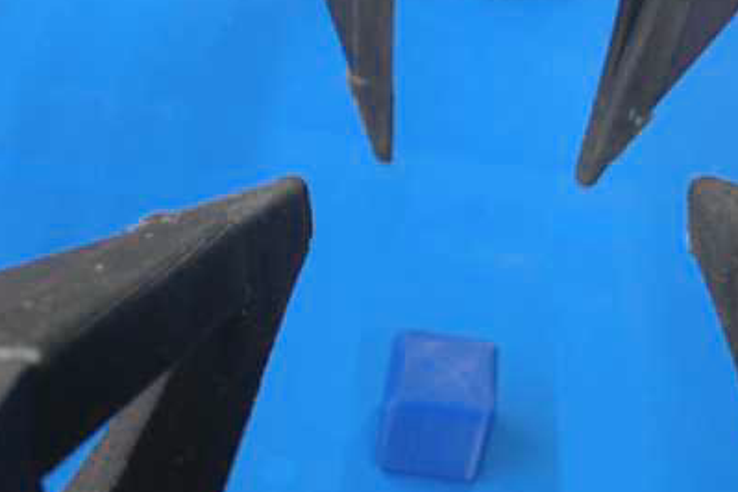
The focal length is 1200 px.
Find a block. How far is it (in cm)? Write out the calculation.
Location: (435, 402)
Endpoints: (384, 399), (492, 414)
Size in the image = sqrt((492 - 384)**2 + (414 - 399)**2) = 109 px
True size ~ 3.9 cm
Distance = focal length * true size / size in the image = 1200 * 3.9 / 109 = 42.9 cm
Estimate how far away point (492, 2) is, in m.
0.75
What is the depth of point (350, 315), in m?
0.52
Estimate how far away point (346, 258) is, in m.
0.55
